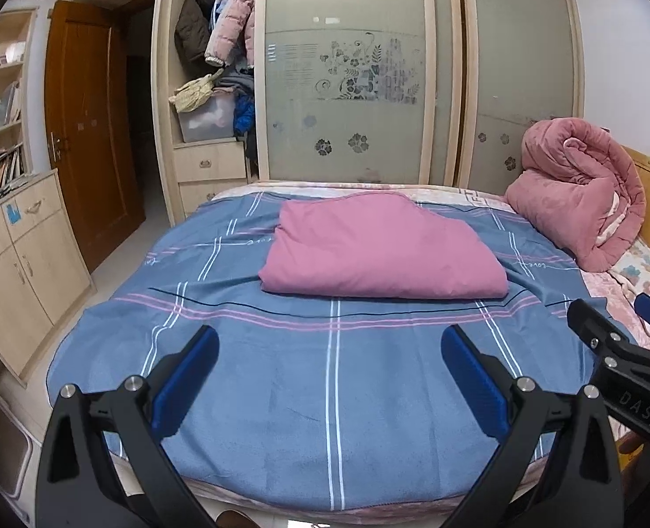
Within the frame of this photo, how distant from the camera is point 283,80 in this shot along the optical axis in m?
1.003

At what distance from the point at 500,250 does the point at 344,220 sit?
489mm

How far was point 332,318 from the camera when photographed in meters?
0.477

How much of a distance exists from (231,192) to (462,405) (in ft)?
3.598

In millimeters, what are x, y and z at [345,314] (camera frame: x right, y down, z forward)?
(37, 91, 488)

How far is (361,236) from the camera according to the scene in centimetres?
57.5

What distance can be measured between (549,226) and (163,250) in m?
1.311

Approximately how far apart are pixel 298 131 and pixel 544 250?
112.4 cm

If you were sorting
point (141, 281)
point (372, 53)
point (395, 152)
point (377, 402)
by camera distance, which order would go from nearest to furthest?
point (377, 402), point (141, 281), point (372, 53), point (395, 152)

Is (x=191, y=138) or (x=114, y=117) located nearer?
(x=191, y=138)

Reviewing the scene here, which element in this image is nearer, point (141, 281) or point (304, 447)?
point (304, 447)

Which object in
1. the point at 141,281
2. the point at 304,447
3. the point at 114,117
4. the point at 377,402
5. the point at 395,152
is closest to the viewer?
the point at 304,447

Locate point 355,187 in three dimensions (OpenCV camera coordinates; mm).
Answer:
(135, -345, 1183)

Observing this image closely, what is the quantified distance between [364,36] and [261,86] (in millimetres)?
524

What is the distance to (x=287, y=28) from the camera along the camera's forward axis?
855mm

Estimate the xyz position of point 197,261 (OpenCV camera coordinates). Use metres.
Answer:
(-0.320, -0.004, 0.628)

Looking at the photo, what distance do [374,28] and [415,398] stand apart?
4.361ft

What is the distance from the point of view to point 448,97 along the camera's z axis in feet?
3.332

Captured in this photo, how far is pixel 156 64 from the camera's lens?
0.893m

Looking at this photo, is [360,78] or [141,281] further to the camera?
[360,78]

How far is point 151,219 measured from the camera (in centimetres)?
216.2

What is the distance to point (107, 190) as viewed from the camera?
5.052 feet

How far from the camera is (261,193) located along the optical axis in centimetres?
98.8
